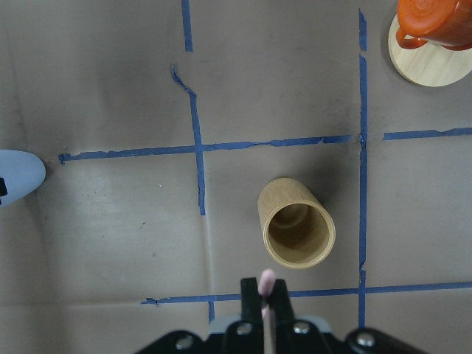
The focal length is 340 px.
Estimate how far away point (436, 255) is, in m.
0.521
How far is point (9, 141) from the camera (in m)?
0.501
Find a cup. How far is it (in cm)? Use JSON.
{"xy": [297, 226], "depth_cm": 50.1}
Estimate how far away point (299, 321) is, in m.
0.117
